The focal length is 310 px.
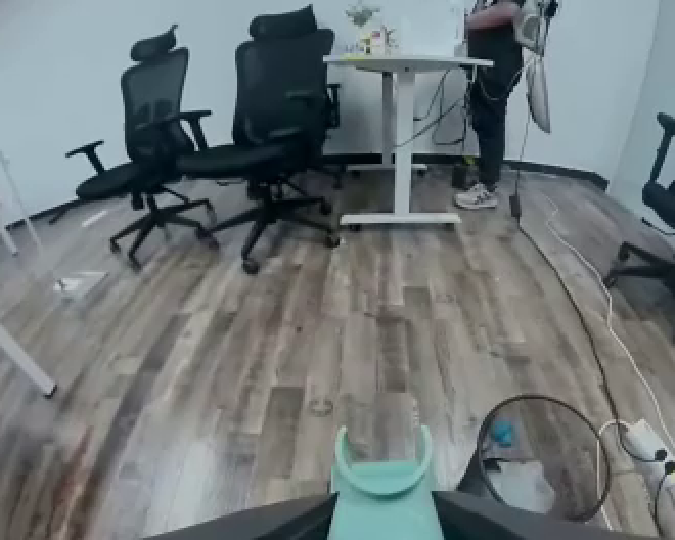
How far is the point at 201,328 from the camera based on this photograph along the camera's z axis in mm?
1072

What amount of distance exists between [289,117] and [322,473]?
1.491 metres

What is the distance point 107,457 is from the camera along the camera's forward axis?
0.683 m

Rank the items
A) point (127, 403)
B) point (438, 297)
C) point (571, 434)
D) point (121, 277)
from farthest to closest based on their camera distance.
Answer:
1. point (121, 277)
2. point (438, 297)
3. point (127, 403)
4. point (571, 434)

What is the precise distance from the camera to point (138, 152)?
1667 mm

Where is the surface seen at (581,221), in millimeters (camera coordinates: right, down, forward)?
(1479, -373, 1595)

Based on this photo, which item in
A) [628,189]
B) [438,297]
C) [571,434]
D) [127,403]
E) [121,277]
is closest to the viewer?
[571,434]

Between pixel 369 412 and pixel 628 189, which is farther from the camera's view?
pixel 628 189

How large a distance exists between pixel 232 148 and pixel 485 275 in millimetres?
1239

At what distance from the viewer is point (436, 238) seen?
144.0cm

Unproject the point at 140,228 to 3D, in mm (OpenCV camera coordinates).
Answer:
(-1121, -276, 1685)

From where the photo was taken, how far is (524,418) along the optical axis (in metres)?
0.614

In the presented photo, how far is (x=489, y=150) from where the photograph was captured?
63.80 inches

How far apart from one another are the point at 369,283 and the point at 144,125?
1222 millimetres

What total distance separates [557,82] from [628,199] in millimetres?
1050

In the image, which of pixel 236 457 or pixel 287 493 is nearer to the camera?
pixel 287 493

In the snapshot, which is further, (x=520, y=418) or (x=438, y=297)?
(x=438, y=297)

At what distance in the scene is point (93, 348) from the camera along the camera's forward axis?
1.064 metres

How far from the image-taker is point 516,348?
84.9 centimetres

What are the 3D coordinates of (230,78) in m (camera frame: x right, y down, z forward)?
(-0.823, -1.467, 2.250)

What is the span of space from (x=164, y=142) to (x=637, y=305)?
87.99 inches

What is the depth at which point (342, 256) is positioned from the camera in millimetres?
1362

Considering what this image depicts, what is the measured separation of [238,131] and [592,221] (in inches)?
82.68
